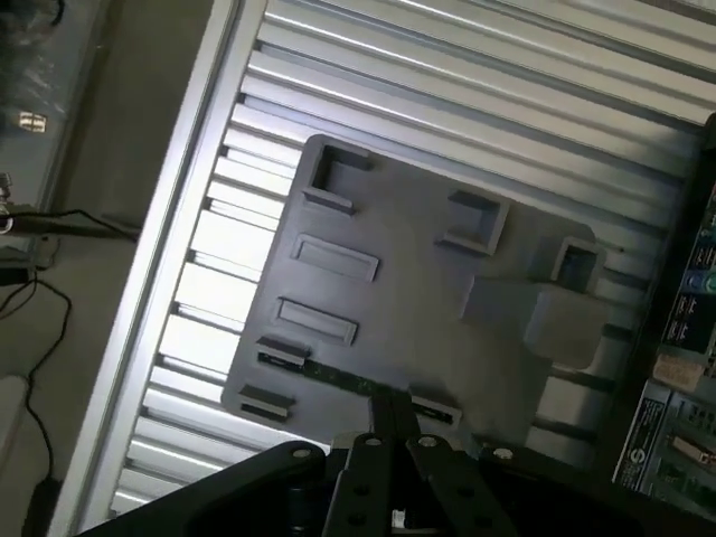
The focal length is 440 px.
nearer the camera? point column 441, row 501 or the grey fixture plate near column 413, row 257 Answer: The closer one is point column 441, row 501.
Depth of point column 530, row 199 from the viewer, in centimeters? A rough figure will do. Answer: Point column 530, row 199 sits about 32 cm away.
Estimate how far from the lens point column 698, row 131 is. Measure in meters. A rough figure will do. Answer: Somewhere near 0.32 m.
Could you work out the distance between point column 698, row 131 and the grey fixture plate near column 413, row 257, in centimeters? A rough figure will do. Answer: Close to 23 cm.
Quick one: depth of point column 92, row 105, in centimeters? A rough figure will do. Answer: Depth: 113 cm.
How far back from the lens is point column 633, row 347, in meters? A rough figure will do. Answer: Roughly 0.31 m.
